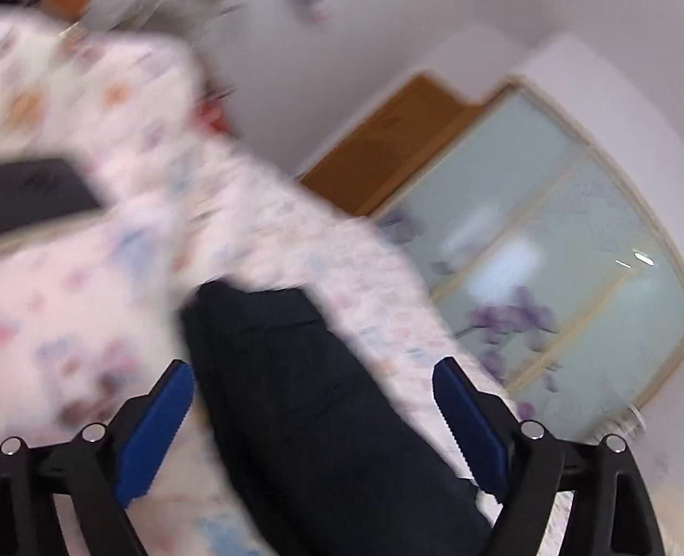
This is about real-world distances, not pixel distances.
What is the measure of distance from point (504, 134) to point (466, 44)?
1.547 metres

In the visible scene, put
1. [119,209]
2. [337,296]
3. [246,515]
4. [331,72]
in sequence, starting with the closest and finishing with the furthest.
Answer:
[246,515] → [119,209] → [337,296] → [331,72]

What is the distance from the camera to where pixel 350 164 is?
3141mm

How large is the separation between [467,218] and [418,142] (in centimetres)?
104.3

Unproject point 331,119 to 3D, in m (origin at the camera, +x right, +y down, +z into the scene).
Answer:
(-0.079, -1.545, 2.989)

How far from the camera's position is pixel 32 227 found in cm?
10.4

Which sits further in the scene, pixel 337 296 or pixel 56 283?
pixel 337 296

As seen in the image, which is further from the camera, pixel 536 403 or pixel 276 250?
pixel 536 403

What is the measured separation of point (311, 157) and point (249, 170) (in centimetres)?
311.6

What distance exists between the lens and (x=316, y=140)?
313.8 centimetres

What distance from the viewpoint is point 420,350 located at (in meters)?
0.666

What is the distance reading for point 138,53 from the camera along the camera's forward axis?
0.178 m

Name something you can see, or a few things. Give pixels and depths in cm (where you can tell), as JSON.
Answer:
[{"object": "dark pants", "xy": [316, 409], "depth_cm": 20.3}, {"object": "patterned bed", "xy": [19, 332]}]

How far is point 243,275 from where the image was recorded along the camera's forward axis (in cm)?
30.1

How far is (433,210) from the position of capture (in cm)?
232.1

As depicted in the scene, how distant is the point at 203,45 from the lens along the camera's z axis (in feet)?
5.168

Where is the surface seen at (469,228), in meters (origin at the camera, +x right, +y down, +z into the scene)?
(0.901, -0.345, 2.219)

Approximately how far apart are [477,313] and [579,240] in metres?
0.936
